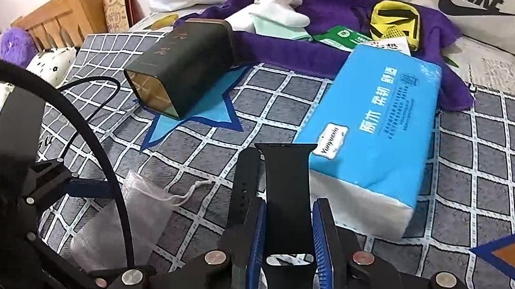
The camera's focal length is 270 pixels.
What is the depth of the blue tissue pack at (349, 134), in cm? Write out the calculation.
True size ≈ 8.4 cm
Edge pixels: (304, 124), (427, 153)
Apparent size = √((427 − 304)² + (153 − 124)²) = 126 px
Distance = focal length × true size / apparent size = 270 × 8.4 / 126 = 18.0 cm
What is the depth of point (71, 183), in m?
0.179
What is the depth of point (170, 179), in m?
0.228
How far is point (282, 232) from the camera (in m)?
0.114
